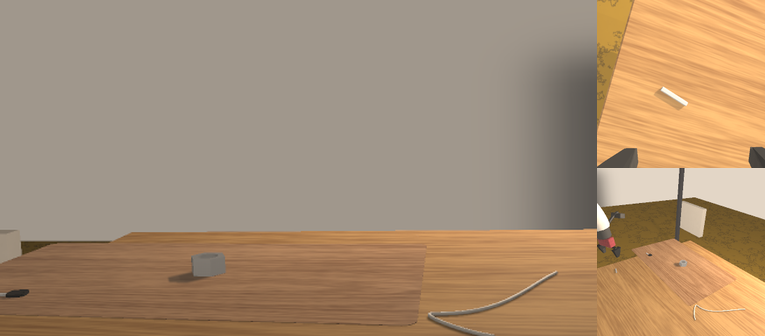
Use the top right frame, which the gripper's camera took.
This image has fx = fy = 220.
[INFO] the driver bit near 673,96 offset left or right of the gripper: 0.018 m to the left
[INFO] the driver bit near 673,96 offset from the jaw tips along pointing direction: 0.106 m
[INFO] wrist image vertical delta from the tool axis to the driver bit near 673,96: 0.008 m up
